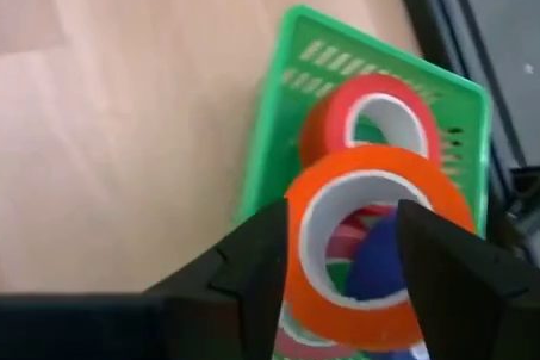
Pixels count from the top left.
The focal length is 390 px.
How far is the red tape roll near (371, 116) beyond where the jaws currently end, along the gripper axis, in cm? 6.8 centimetres
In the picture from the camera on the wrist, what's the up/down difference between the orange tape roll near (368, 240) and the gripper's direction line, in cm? down by 1.9 centimetres
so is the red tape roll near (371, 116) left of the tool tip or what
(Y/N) N
